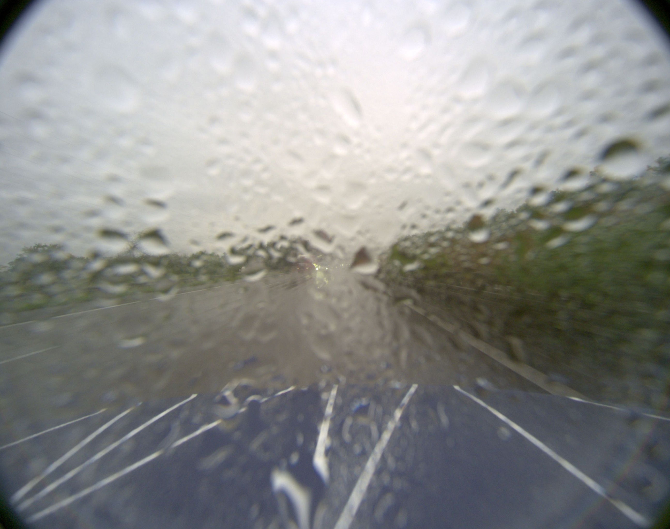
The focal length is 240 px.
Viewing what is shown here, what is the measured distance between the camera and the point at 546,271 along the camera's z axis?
3.59 metres

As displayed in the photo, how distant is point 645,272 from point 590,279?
1.44 feet

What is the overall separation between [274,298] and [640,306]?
1112 cm

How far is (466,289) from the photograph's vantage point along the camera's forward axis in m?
9.45

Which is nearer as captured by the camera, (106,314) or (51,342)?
(51,342)

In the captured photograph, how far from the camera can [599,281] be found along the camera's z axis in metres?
3.03

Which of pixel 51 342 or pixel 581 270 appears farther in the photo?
pixel 51 342

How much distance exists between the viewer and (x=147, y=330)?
6343 mm

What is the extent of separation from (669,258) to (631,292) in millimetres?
513

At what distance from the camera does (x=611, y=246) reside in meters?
3.25

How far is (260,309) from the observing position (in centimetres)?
904

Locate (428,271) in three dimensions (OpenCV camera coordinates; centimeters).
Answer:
(382, 19, 970)

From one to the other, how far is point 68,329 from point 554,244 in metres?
12.3

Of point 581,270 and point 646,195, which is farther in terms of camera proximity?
point 646,195

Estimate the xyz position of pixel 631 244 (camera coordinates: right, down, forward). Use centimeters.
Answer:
(386, -29, 307)

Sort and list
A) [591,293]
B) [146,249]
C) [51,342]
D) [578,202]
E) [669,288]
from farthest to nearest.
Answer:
[146,249]
[578,202]
[51,342]
[591,293]
[669,288]

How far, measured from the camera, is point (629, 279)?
8.86ft

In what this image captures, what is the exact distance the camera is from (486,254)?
22.2ft

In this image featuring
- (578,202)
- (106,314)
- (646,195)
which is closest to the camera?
(106,314)

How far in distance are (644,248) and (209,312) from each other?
10.4m

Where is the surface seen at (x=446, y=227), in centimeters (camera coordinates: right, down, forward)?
(3417, -1238, 7304)

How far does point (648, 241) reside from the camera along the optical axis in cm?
274

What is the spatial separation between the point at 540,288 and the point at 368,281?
1747cm
